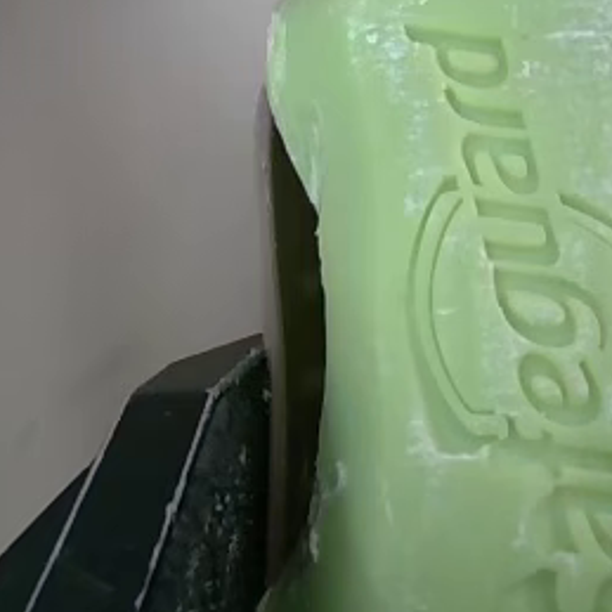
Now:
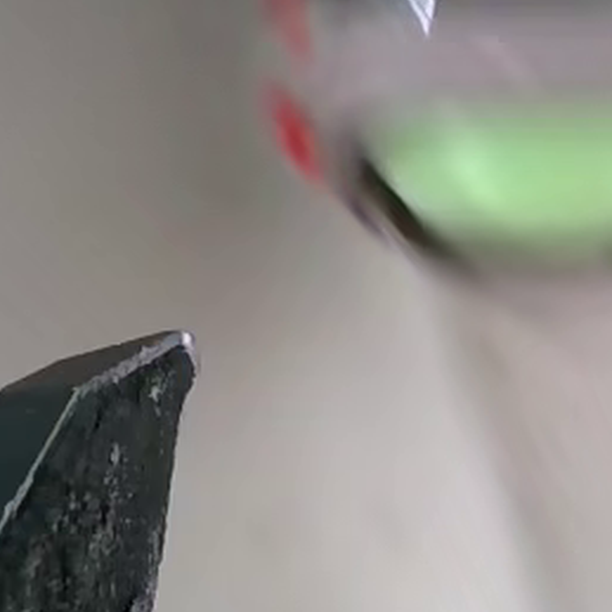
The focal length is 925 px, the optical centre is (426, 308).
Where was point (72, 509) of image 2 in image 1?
on the gripper
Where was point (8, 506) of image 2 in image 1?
on the gripper
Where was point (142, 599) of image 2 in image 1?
on the gripper
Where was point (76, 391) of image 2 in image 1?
on the gripper
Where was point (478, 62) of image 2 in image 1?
moved
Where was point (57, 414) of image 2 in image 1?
on the gripper
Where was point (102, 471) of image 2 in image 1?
on the gripper
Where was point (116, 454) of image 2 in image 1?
on the gripper
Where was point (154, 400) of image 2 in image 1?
on the gripper
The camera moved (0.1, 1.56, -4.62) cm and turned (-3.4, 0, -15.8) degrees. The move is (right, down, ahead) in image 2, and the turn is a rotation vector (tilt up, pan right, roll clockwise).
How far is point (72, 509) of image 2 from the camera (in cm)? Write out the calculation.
Match in image 1: it moves with the camera, so can't triangulate
Depth by eye ≈ 7.0 cm
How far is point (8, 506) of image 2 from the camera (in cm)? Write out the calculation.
Match in image 1: it moves with the camera, so can't triangulate
Depth by eye ≈ 6.2 cm
